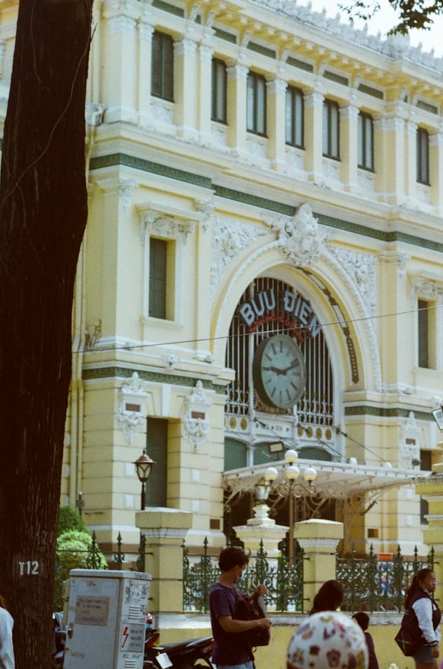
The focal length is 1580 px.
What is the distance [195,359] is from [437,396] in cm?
921

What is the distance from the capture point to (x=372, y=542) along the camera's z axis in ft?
128

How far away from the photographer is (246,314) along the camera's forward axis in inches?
1508

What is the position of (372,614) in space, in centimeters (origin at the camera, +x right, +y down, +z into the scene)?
(209, 386, 2184)

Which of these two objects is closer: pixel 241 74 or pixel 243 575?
pixel 243 575

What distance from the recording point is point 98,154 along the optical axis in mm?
34385

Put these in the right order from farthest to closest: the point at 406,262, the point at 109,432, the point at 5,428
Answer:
1. the point at 406,262
2. the point at 109,432
3. the point at 5,428

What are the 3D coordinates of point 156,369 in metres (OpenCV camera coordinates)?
(-1.42, 0.75, 34.45)

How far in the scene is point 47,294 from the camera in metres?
11.0

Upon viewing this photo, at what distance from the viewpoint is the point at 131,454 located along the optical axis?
110ft

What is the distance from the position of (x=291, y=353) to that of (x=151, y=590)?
20.1 meters

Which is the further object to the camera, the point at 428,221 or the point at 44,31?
the point at 428,221

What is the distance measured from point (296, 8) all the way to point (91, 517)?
13986mm

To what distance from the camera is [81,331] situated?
112 ft

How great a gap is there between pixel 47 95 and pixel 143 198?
76.8ft

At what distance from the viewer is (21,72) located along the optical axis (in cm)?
1141

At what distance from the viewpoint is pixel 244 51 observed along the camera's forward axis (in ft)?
124

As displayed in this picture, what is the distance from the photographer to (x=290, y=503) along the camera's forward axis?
118ft

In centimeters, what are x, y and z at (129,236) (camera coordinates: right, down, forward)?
(-200, -212, 3436)

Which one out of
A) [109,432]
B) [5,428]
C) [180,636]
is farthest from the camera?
[109,432]

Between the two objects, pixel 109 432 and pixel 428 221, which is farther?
pixel 428 221

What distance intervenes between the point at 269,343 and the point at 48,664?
1095 inches

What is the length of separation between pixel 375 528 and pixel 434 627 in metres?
23.7
